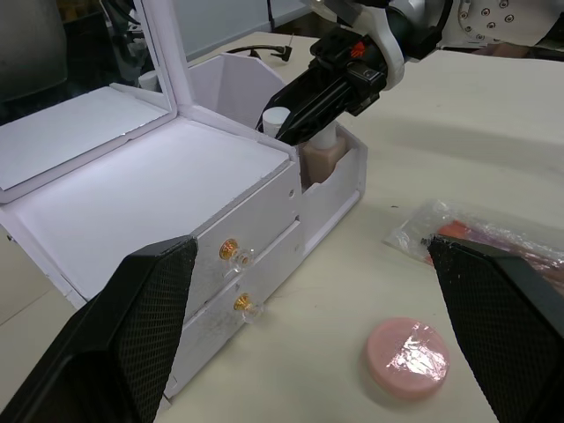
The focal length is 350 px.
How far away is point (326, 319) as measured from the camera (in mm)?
277

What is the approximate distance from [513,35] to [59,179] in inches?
13.94

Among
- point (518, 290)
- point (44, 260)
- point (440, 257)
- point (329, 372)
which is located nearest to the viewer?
point (518, 290)

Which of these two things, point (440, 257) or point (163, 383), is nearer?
point (163, 383)

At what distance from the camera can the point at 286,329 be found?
27.3 centimetres

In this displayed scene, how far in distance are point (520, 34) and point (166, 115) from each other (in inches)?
11.18

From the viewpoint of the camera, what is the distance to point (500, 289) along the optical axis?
0.229 ft

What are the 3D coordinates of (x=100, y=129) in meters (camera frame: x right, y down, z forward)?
(-0.149, -0.067, 0.282)

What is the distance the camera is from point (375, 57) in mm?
263

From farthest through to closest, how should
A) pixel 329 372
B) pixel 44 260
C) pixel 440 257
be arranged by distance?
pixel 329 372 > pixel 44 260 > pixel 440 257

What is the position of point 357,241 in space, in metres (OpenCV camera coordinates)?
(0.075, 0.031, 0.340)

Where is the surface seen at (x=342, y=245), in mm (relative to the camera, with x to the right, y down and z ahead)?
(60, 34, 339)

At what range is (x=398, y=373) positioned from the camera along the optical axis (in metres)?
0.231

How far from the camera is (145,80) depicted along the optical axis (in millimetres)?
297

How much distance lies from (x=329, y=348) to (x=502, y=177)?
28.1 centimetres

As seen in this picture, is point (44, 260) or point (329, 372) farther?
point (329, 372)

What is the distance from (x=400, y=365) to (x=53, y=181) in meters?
0.280

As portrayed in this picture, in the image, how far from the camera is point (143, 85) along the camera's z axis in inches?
11.94

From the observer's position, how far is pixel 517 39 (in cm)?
25.5

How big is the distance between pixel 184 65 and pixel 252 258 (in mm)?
166

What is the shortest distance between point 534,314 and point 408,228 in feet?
0.962

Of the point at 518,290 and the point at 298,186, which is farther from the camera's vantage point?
the point at 298,186

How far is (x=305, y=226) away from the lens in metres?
0.326
